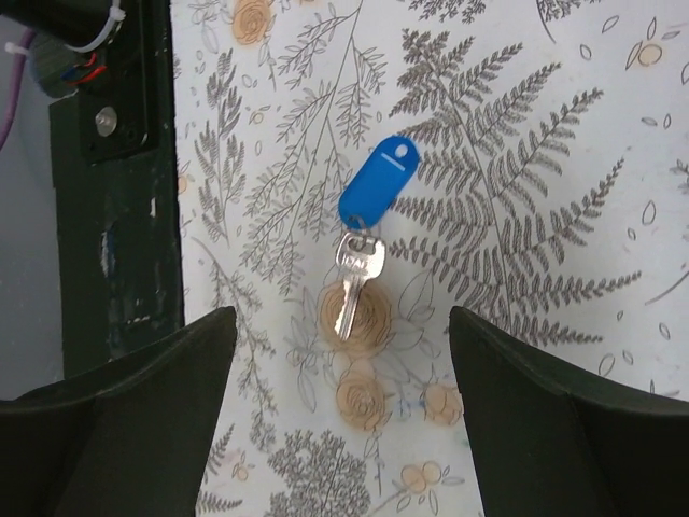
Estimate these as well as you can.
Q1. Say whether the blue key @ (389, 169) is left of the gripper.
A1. No.

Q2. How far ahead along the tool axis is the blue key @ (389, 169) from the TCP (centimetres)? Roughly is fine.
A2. 8

